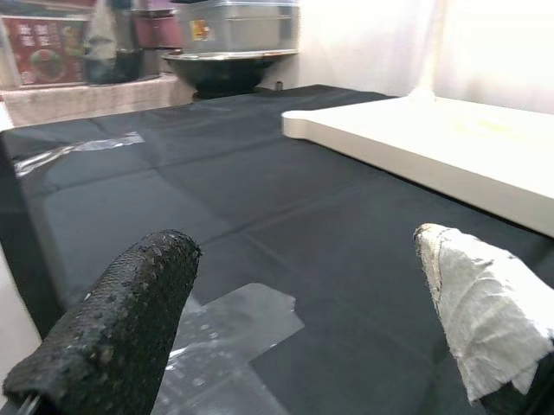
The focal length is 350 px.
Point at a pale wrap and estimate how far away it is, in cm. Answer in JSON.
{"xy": [480, 303], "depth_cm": 7.2}
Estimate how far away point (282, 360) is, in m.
0.195
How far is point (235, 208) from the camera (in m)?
0.357
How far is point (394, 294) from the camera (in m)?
0.241
